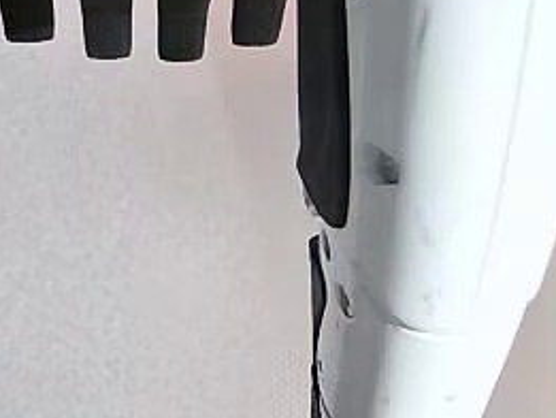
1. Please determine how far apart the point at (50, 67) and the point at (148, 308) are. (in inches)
I'd say 11.4 in.
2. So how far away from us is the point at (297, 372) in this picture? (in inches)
The point at (297, 372) sits about 38.4 in away.
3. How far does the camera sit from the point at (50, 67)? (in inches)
The camera is 27.7 in from the point at (50, 67).
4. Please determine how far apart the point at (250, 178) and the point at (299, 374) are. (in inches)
Estimated: 10.3 in.
